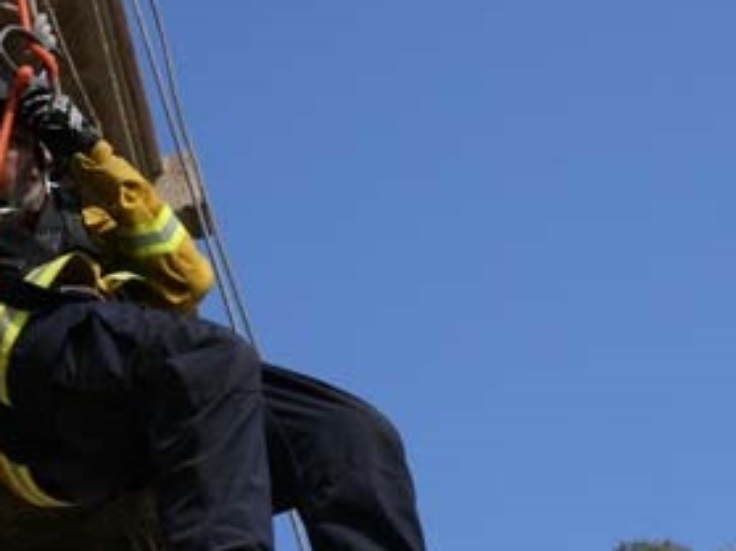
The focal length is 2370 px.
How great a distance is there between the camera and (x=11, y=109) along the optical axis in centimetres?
453

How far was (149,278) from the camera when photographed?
4817mm

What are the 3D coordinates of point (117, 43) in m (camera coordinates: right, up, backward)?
(-0.63, 0.58, -5.97)

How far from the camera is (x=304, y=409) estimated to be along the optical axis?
4590 millimetres

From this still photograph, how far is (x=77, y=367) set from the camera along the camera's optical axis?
4.36m

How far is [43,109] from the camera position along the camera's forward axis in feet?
15.2

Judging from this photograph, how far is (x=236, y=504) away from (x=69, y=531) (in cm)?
255

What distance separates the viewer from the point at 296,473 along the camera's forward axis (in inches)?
179

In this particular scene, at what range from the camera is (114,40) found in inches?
235

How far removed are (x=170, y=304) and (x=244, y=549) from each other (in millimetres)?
875

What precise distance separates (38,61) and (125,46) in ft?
3.50

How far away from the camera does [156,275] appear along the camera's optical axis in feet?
15.8

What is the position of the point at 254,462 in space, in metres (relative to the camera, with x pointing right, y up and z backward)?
(-0.20, -0.34, -4.26)

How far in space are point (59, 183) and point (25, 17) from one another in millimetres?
349

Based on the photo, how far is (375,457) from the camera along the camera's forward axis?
454cm

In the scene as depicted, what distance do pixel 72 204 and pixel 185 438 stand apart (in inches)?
29.5

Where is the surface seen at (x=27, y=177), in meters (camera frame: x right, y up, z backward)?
(-0.67, 0.19, -4.70)
